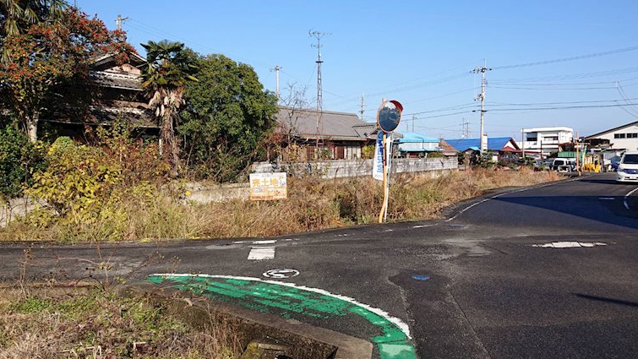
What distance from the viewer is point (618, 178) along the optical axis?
94.1 ft

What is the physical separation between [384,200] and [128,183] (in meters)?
6.54

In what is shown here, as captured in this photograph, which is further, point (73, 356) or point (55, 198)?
point (55, 198)

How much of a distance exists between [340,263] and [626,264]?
4.48 meters

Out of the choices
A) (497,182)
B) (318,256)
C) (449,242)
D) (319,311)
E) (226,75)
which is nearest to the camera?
(319,311)

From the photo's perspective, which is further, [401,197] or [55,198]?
[401,197]

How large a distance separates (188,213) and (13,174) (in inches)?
157

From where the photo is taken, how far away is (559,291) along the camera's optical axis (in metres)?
5.92

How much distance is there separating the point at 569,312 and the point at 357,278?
105 inches

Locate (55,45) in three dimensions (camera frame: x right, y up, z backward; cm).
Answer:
(-712, 363, -1261)

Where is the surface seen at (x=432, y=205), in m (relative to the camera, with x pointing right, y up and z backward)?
(3.60, -0.83, -14.99)

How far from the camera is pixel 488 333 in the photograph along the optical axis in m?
4.55

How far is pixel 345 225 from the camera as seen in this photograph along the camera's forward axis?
12.4 m

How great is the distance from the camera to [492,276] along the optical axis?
266 inches

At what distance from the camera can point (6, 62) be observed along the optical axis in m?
11.5

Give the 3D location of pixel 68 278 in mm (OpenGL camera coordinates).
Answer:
(-3372, -1332, -6289)

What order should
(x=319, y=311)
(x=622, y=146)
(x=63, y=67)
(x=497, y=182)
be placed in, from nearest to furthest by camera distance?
1. (x=319, y=311)
2. (x=63, y=67)
3. (x=497, y=182)
4. (x=622, y=146)

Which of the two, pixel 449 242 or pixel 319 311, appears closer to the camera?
pixel 319 311

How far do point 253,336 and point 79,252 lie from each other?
5.56 meters

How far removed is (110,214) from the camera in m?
10.2

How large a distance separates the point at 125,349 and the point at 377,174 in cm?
980

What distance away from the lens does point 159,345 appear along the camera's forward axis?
13.0 feet

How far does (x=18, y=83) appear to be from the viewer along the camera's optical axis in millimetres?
11738
